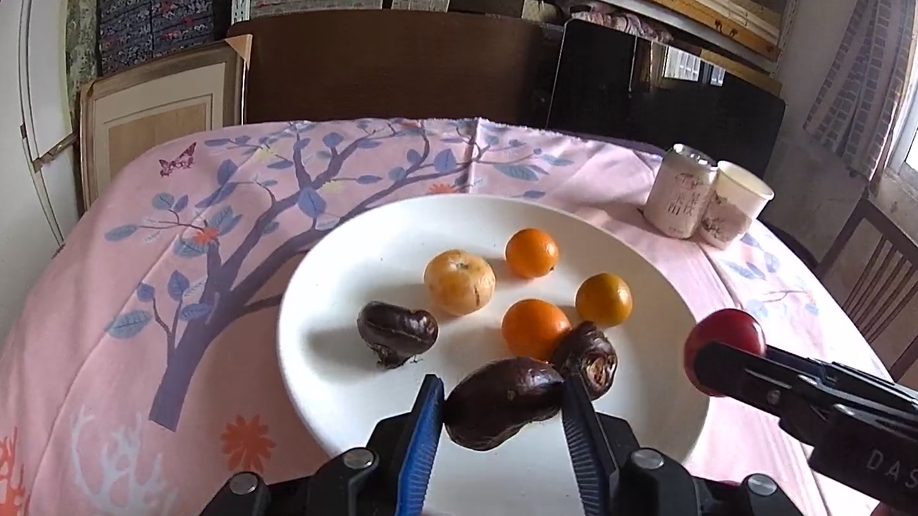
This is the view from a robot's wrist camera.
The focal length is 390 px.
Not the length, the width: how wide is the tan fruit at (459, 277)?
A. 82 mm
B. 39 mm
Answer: B
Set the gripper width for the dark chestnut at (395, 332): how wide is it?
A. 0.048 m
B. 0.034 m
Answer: B
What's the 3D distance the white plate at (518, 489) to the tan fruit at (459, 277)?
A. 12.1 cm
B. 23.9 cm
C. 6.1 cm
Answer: A
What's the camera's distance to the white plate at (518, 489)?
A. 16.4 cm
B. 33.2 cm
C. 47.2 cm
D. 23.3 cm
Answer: A
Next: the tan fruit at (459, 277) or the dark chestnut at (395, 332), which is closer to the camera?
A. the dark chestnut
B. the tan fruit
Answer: A
